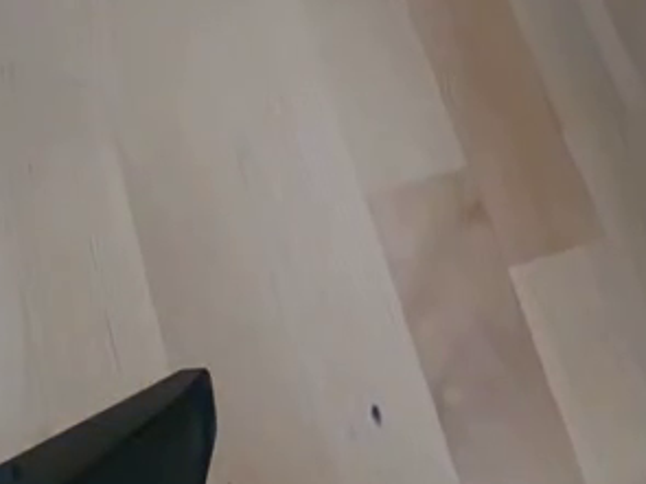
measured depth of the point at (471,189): 30.3 cm
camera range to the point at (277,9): 32.9 cm
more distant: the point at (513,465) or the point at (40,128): the point at (40,128)
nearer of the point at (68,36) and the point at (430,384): the point at (430,384)
